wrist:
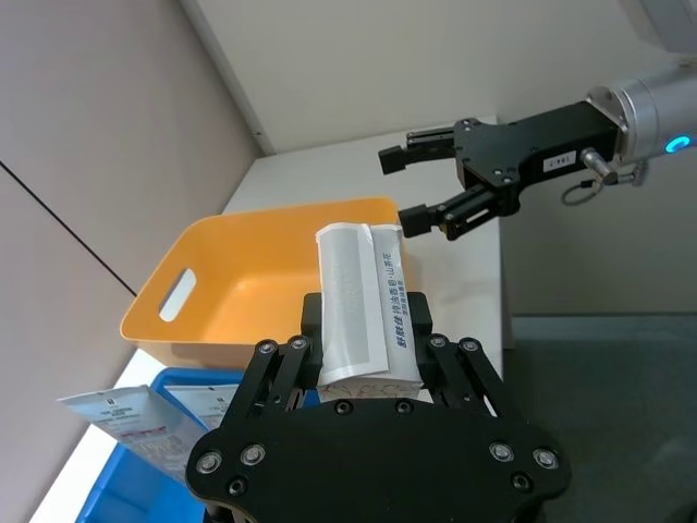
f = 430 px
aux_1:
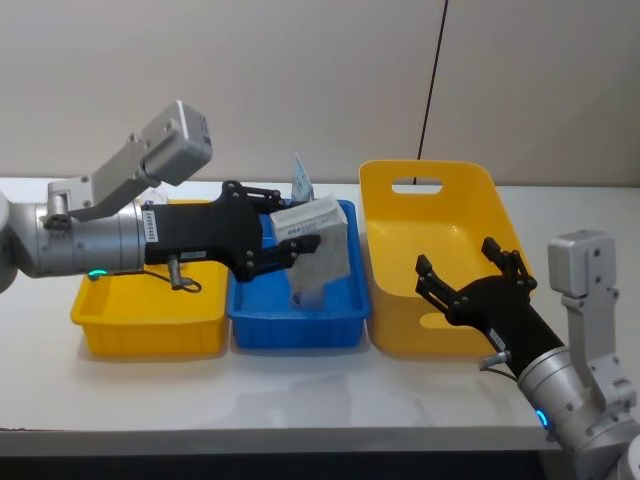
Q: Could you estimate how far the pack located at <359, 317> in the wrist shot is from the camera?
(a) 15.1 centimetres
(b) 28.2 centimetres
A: (a) 15.1 centimetres
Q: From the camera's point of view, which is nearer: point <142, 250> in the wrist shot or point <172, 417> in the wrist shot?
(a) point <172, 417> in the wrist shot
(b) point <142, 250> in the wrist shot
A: (a) point <172, 417> in the wrist shot
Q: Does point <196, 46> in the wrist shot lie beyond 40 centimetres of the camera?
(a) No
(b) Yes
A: (b) Yes
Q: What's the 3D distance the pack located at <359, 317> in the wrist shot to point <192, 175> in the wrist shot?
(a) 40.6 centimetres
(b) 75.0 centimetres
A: (b) 75.0 centimetres
